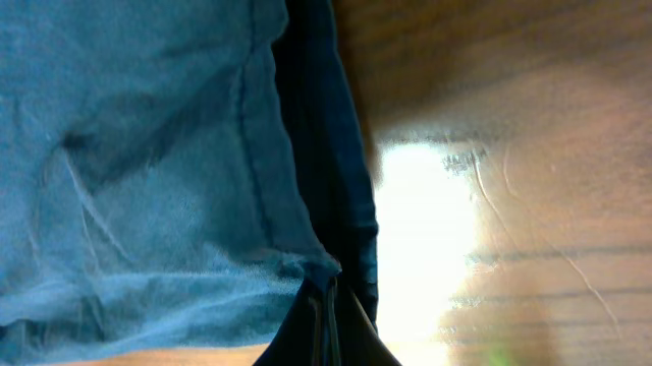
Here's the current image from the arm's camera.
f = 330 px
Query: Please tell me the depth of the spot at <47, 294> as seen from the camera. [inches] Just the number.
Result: 7.0
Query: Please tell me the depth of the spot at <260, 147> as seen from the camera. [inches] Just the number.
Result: 4.5
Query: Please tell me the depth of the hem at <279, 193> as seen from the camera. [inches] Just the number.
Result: 4.7
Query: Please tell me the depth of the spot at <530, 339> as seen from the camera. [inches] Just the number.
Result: 5.4
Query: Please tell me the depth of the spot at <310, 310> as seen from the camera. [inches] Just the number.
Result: 2.8
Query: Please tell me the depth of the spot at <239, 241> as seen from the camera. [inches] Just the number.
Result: 5.1
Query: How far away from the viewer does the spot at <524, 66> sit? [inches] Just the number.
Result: 3.4
